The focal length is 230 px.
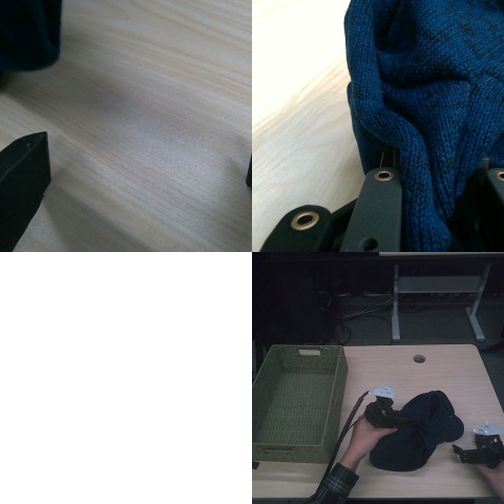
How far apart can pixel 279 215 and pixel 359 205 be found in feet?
0.444

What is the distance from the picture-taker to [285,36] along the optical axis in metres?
0.298

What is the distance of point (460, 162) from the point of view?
0.243 ft

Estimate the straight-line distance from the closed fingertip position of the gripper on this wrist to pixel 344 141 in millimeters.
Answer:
128

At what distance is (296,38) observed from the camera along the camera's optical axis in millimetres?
301

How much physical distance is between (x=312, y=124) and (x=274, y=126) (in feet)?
0.103

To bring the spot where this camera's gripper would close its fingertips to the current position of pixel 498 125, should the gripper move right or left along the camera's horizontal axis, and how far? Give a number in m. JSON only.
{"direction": "right", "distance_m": 0.018}

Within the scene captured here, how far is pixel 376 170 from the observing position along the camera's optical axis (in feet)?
0.259

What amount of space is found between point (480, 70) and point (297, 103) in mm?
196

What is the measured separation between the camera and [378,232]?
0.052m

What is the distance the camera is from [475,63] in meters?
0.081

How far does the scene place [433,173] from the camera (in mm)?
73

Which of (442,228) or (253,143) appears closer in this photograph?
(442,228)

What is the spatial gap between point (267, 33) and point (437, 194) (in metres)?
0.298

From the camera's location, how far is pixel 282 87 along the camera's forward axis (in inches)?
9.71

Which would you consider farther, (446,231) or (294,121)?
(294,121)

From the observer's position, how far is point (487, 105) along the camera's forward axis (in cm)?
7.9

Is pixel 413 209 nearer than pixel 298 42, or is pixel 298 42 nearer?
pixel 413 209

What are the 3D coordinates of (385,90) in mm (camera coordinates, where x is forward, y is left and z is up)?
(93, -4, 14)

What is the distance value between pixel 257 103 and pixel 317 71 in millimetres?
75

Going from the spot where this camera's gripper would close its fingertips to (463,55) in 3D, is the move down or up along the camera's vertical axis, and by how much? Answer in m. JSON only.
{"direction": "up", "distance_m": 0.034}

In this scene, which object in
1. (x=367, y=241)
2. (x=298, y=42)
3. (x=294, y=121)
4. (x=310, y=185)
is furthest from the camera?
(x=298, y=42)

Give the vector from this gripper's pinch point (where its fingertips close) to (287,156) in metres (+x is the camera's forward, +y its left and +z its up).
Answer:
(0.091, 0.100, -0.018)

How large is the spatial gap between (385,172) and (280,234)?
0.111 feet

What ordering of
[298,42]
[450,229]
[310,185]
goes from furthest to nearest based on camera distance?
[298,42] > [310,185] > [450,229]

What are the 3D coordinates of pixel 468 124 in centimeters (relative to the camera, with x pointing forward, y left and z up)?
(7.7, -3.2, 0.1)

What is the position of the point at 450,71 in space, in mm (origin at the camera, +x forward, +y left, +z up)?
(81, -26, 20)
